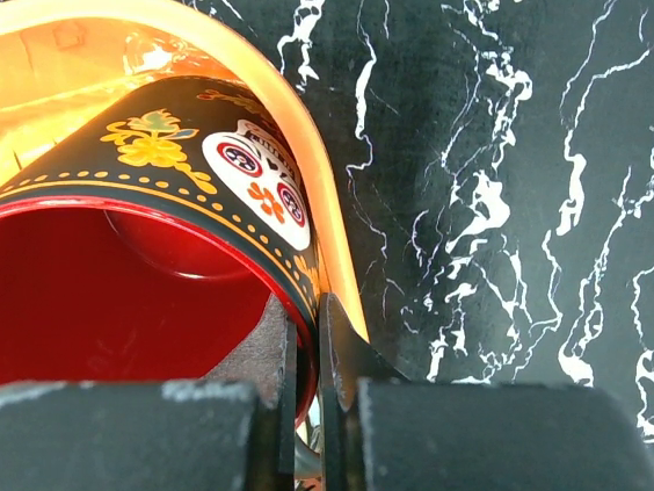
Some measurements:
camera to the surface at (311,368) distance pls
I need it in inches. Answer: 4.7
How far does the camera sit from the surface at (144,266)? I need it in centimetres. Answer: 18.8
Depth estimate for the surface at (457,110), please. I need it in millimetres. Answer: 291
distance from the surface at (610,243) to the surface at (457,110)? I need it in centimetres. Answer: 13.7
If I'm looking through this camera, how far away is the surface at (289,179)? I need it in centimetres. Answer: 14.3
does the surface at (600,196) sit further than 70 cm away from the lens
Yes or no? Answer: No.
